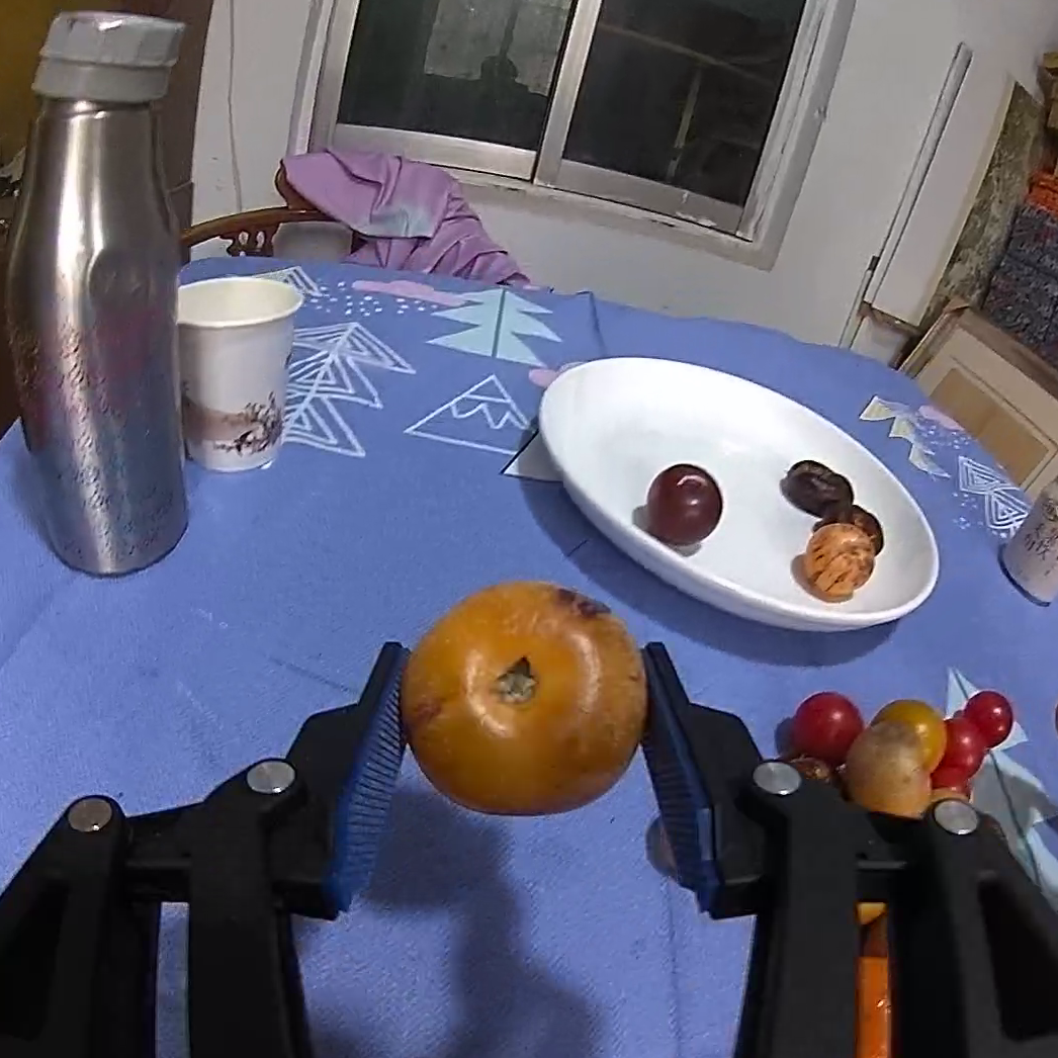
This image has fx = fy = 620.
Query: Would tapping the paper cup from the left move it closer to the middle of the image?
A: yes B: no
Result: A
Query: A laser rangefinder at the camera fires one pulse that strikes both the orange persimmon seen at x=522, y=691 and the paper cup. Does the reflection off the orange persimmon come back later?
A: yes B: no
Result: B
Query: If this photo were cropped to just its left half, would most of the paper cup survive the crop?
A: no B: yes
Result: B
Query: If the paper cup were perfectly sharp in this shot, would any blur on the orange persimmon come from it being behind the focus or in front of the focus?
A: behind the focus B: in front of the focus
Result: B
